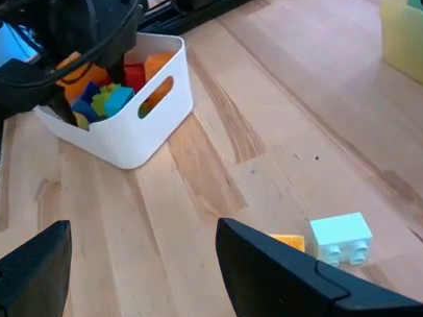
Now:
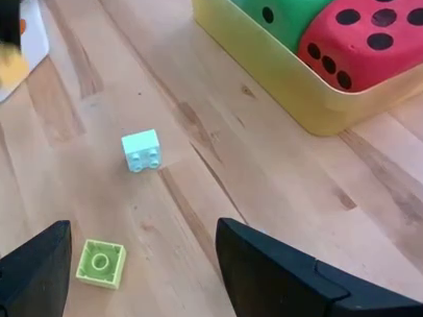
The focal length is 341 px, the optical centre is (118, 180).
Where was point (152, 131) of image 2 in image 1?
[358, 216]
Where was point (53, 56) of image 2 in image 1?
[198, 114]
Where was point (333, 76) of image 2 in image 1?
out of view
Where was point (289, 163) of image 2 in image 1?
out of view
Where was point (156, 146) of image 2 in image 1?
[367, 238]
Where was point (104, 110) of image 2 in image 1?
[269, 178]
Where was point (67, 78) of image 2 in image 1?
[216, 139]
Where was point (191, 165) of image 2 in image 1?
[419, 264]
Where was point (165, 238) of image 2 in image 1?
out of view
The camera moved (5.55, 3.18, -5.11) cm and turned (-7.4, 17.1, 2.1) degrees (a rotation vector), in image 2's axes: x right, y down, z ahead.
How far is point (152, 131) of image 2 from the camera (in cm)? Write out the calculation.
Same point in image 1: (358, 216)
Lens distortion: small
With the camera's turn undone = (358, 216) rotated by (7.4, -17.1, -2.1) degrees = (229, 164)
Parallax in x = 229 - 152 = 77 px
Pixels from centre = 229 - 118 = 111 px
Depth = (focal length * move right - pixels from centre * move ahead) / parallax = (341 * 5.55 - 111 * (-5.11)) / 77 = (1892.55 - (-567.21)) / 77 = 2459.76 / 77 = 31.9 cm
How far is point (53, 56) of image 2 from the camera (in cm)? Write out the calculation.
Same point in image 1: (198, 114)
Lens distortion: small
With the camera's turn undone = (198, 114) rotated by (7.4, -17.1, -2.1) degrees = (92, 68)
Parallax in x = 92 - 53 = 39 px
Pixels from centre = 92 - 118 = -26 px
Depth = (focal length * move right - pixels from centre * move ahead) / parallax = (341 * 5.55 - (-26) * (-5.11)) / 39 = (1892.55 - 132.86) / 39 = 1759.69 / 39 = 45.1 cm
